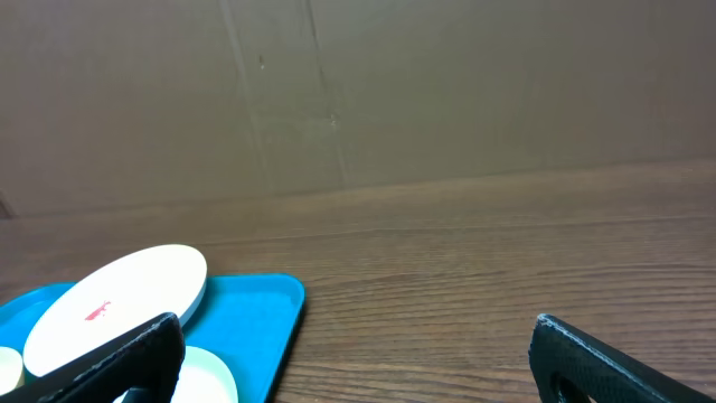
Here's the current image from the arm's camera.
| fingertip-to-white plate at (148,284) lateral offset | Left 259 millimetres |
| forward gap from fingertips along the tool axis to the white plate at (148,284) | 291 millimetres |
